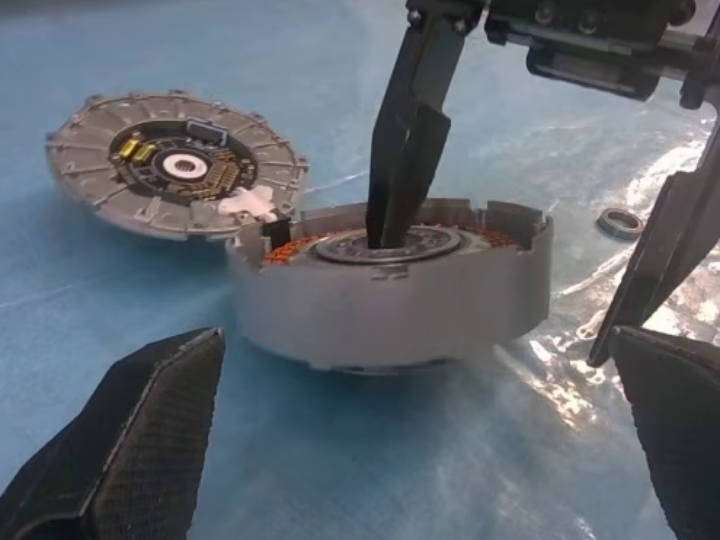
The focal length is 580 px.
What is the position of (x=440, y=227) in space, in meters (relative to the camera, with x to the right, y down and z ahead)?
(0.028, -0.015, 0.203)

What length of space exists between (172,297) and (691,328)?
209 mm

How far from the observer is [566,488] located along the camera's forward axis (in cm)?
17.2

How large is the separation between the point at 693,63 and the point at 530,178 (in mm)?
198

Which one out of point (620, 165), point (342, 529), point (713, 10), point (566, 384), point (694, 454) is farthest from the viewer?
point (620, 165)

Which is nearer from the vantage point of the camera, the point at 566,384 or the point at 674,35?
the point at 674,35

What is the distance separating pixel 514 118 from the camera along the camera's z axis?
39.7 cm

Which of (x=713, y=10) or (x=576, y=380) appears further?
(x=576, y=380)

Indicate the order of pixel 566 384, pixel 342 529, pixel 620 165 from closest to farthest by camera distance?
pixel 342 529
pixel 566 384
pixel 620 165

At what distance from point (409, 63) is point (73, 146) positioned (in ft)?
0.41

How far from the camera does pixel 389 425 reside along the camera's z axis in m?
0.18

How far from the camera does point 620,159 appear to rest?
0.36m

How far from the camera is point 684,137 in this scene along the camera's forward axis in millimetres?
401

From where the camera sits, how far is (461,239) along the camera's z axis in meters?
0.19

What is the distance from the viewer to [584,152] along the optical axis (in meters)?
0.37

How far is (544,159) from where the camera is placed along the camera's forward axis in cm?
35.2

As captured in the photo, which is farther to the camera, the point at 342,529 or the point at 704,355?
the point at 342,529

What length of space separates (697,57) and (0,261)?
0.23m

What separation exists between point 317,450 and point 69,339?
0.09 metres

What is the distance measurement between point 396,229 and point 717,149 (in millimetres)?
90

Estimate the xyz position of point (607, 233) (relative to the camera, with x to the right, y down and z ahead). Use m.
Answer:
(0.124, -0.018, 0.291)

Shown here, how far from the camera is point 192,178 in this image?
216mm

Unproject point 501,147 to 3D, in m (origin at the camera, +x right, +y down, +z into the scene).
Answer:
(0.087, -0.075, 0.359)
